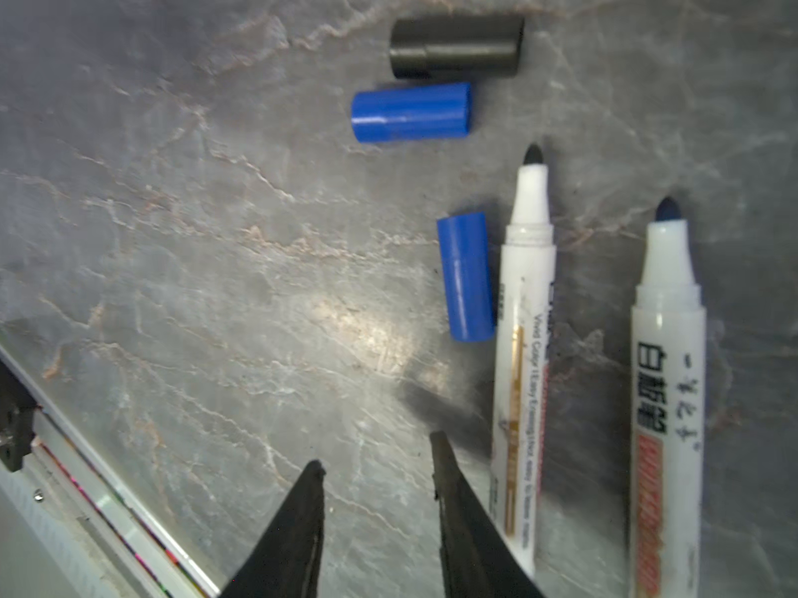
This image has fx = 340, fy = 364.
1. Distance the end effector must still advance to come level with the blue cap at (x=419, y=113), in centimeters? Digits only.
4
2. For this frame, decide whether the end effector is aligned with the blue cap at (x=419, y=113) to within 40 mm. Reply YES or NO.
NO
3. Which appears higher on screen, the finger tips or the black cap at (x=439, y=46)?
the black cap at (x=439, y=46)
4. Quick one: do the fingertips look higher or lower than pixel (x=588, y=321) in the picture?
lower
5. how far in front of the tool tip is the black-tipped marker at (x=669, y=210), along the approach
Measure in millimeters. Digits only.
18
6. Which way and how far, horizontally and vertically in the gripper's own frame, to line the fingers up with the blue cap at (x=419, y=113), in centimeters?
1 to the right, then 9 up
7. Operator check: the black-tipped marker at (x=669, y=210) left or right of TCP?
right
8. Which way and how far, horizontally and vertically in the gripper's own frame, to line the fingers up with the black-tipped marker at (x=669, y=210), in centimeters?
7 to the right, then 7 up
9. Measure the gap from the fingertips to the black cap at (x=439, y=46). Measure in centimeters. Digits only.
11
